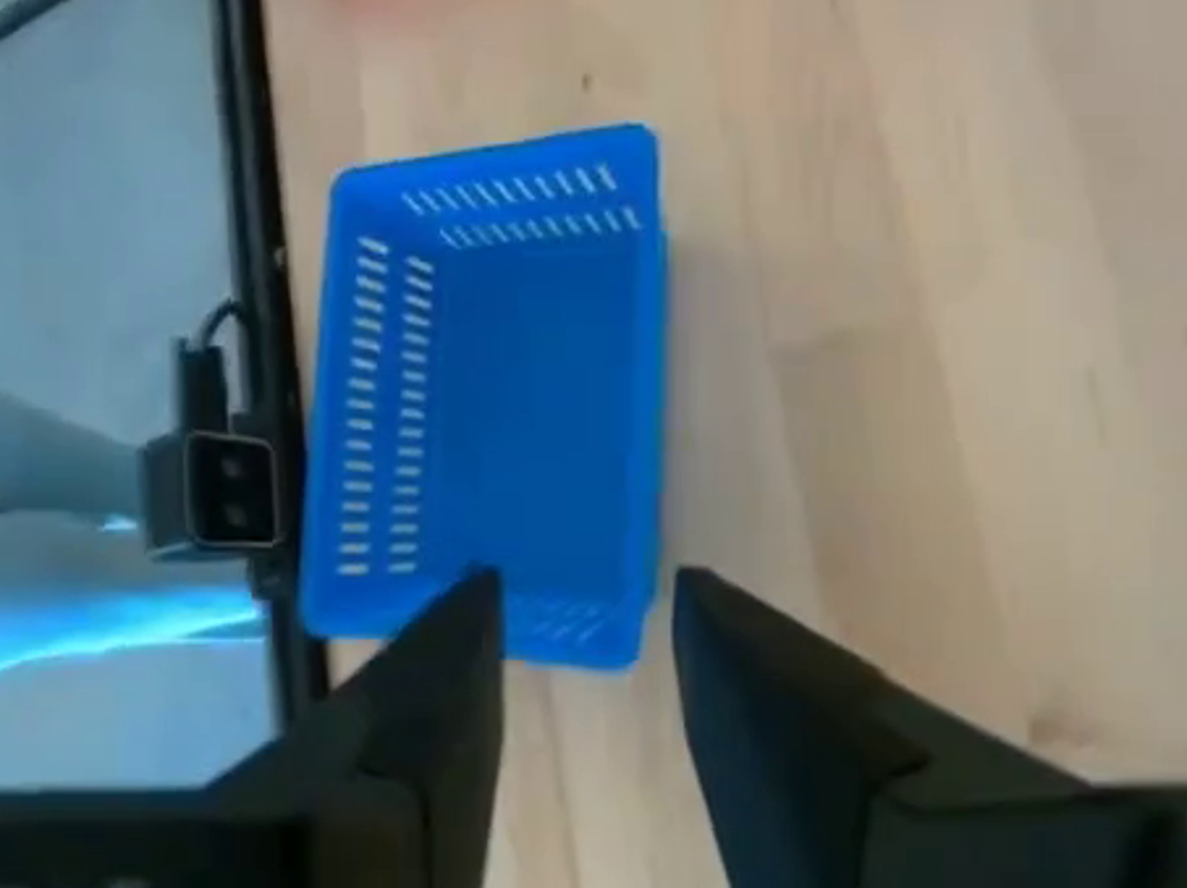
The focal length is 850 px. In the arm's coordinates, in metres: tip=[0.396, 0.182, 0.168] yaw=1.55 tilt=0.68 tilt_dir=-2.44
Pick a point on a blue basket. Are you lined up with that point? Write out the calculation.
Blue basket: at (491, 383)
Spot straight below the gripper: (820, 585)
Error right in the picture ≈ -0.113 m
Error up in the picture ≈ 0.073 m
Picture right, in the arm's axes = (cos(yaw), sin(yaw)) = (cos(1.55), sin(1.55)) = (0.021, 1.000)
Picture up, in the arm's axes = (-sin(yaw), cos(yaw)) = (-1.000, 0.021)
Move = error right × picture right + error up × picture up = -0.113 × (0.021, 1.000) + 0.073 × (-1.000, 0.021) = (-0.075, -0.111) m
Goal = tip + move = (0.396, 0.182) + (-0.075, -0.111) = (0.321, 0.071) m
Distance to move = √((-0.075)² + (-0.111)²) = 0.134 m
Lined up (within 0.02 m)? 0.134 ≥ 0.02, so no
